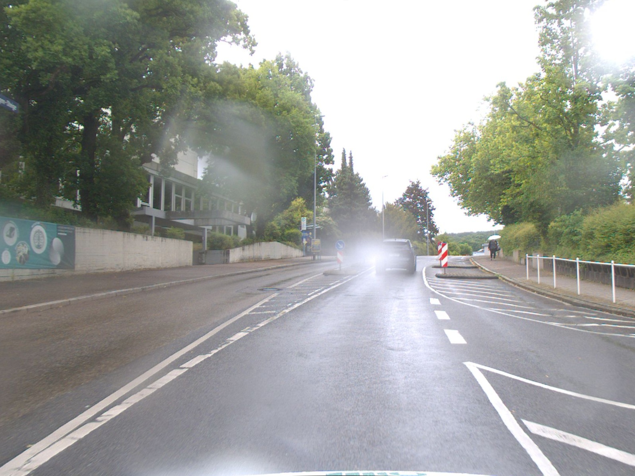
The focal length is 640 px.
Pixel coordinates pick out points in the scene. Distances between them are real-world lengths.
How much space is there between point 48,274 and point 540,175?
65.5ft

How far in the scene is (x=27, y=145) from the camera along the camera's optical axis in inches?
773

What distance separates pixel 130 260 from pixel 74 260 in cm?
409

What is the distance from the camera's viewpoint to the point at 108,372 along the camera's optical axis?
7351 millimetres

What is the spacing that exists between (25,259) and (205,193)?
2383 centimetres

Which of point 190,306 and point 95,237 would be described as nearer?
point 190,306

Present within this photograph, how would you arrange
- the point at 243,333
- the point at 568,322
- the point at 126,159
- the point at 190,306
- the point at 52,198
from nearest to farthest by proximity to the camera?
the point at 243,333, the point at 568,322, the point at 190,306, the point at 52,198, the point at 126,159

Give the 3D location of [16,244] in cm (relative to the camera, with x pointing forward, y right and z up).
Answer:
(1948, -897, -19)

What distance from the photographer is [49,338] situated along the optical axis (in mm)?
9720

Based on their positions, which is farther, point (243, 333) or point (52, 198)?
point (52, 198)

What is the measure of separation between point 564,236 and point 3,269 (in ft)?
67.6

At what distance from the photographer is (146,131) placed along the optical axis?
2810 cm

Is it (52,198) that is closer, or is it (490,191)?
(52,198)

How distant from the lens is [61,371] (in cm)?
749

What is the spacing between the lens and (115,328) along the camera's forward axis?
10769mm

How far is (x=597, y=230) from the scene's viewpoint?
2214cm

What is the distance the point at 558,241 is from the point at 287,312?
18.9m

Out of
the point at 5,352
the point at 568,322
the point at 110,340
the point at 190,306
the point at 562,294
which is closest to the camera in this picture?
the point at 5,352

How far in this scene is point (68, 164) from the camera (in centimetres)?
2332

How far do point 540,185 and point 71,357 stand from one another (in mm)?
23885

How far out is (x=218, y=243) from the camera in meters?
39.9

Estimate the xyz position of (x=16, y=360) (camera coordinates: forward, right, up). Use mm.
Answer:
(8027, -3691, -1432)

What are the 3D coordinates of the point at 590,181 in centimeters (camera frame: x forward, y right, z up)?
(2743, 1190, 233)
